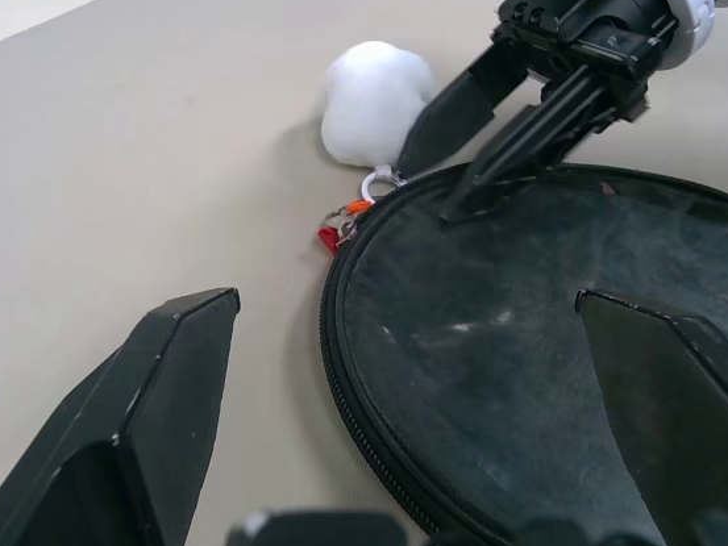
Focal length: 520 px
<question>How far does the camera sit from the white ball charm located at 374,101 (mm)? Reply in plain English.</question>
<answer>Around 227 millimeters.</answer>
<question>Compute the norm of the vector from point 504,363 to the white ball charm located at 374,101. Give it in mm. Reply in plain English.</question>
<answer>About 126 millimeters.</answer>
<question>As seen in the photo, which lies farther from the camera: point 412,437 or point 427,166? Reply in plain English.</question>
<answer>I'd go with point 427,166.</answer>
<question>I need the actual distance from point 412,437 to point 427,166, not the on-screen one. Give it in mm. Reply in plain English.</question>
<answer>Roughly 124 millimeters in a straight line.</answer>
<question>Which is farther out, point 602,169 or point 504,363? Reply in plain English.</question>
<answer>The more distant is point 602,169.</answer>
<question>Checking: how far is point 125,417 from my camera right now (mm)? Reply in plain English.</question>
<answer>Depth: 62 millimeters.</answer>
